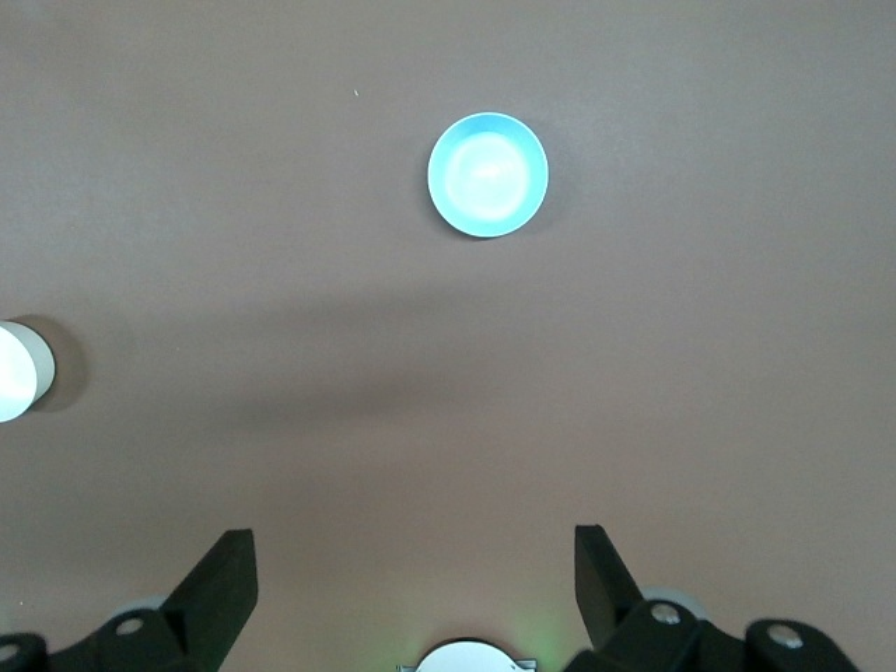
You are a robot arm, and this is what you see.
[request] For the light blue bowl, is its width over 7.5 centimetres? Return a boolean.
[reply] true
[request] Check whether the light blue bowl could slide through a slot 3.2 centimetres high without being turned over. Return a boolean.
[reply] true
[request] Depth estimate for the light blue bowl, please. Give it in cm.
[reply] 57.5 centimetres
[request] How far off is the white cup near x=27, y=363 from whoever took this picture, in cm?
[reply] 57.9 centimetres
